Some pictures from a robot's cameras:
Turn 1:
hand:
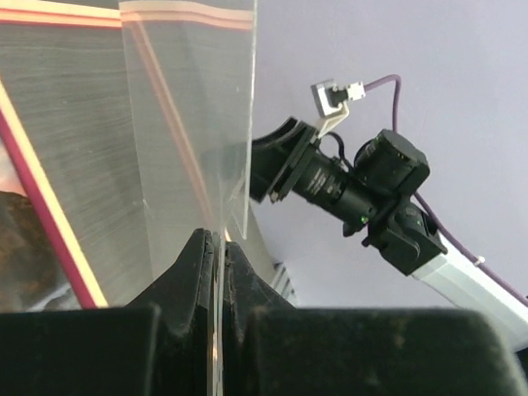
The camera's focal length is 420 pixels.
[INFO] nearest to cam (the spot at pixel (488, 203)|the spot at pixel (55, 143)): spot at pixel (55, 143)
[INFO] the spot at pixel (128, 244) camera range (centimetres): 51.7
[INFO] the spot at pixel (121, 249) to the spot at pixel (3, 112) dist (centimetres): 20.4
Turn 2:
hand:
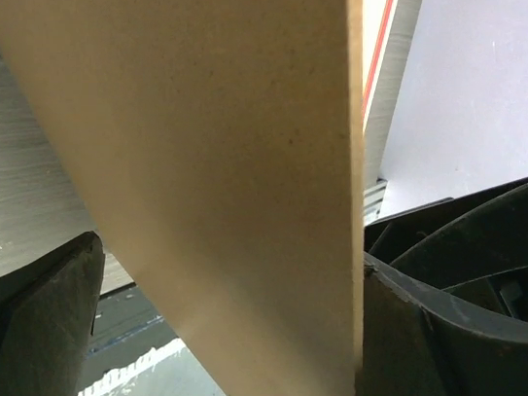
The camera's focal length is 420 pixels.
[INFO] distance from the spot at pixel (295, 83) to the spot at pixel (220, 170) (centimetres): 4.2
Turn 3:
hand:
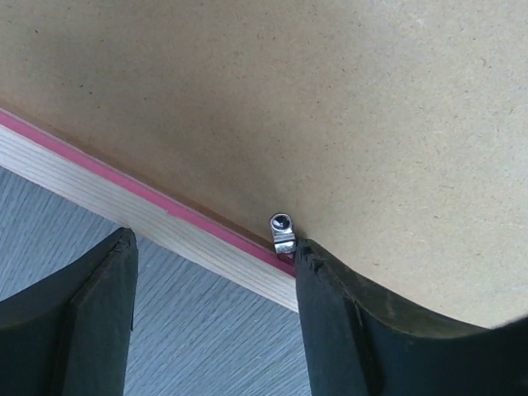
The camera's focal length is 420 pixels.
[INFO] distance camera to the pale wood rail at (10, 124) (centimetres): 12.0
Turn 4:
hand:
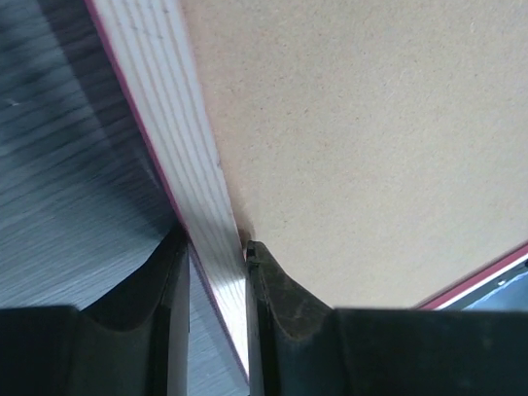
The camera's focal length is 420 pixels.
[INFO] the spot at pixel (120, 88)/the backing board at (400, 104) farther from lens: backing board at (400, 104)
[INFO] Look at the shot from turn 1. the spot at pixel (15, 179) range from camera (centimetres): 38.3
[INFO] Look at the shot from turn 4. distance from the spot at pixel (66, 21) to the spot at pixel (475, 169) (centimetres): 20.7
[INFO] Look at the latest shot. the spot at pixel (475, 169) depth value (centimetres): 22.4
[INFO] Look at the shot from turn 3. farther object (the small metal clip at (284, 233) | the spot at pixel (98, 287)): small metal clip at (284, 233)
